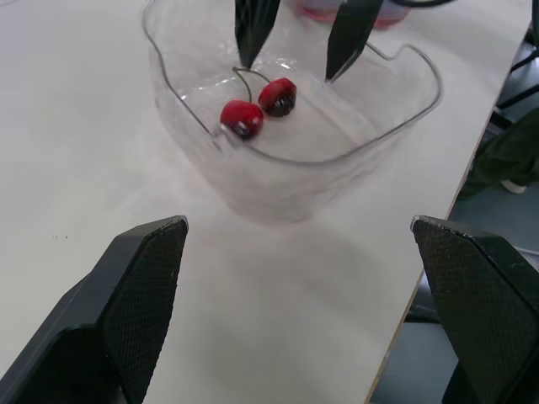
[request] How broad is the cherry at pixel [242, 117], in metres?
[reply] My estimate is 0.030 m.
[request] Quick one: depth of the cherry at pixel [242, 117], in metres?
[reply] It's 0.232 m away.
